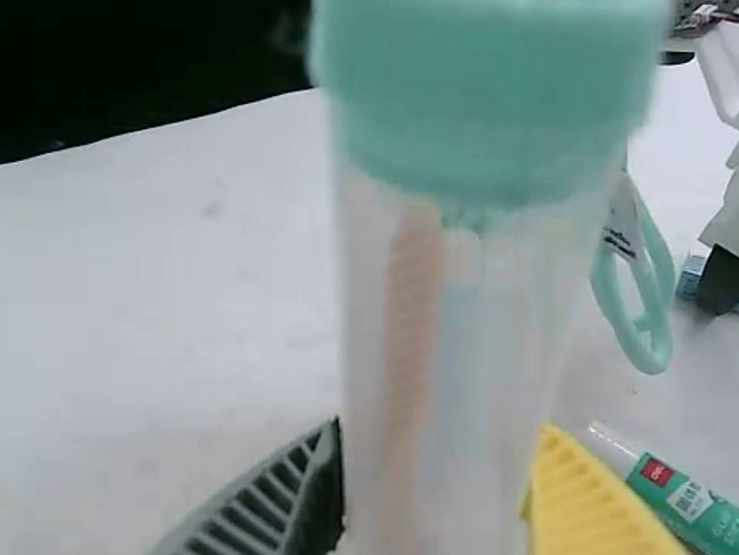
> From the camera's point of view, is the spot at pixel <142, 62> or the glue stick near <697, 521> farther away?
the spot at pixel <142, 62>
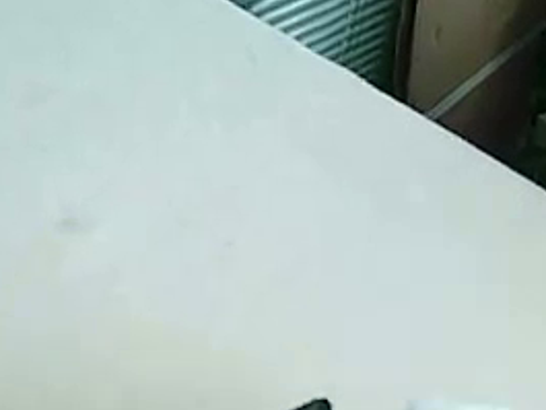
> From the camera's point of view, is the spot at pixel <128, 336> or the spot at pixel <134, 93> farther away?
the spot at pixel <134, 93>
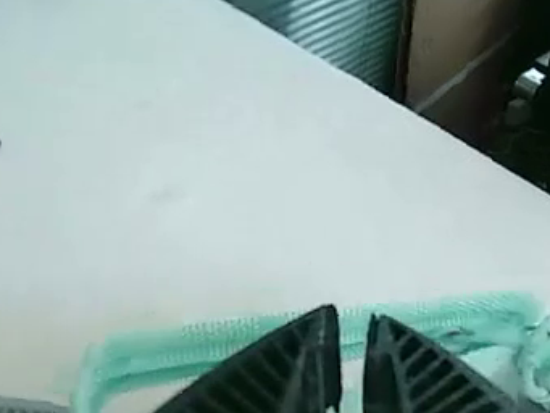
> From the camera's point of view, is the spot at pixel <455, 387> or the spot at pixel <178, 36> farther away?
the spot at pixel <178, 36>
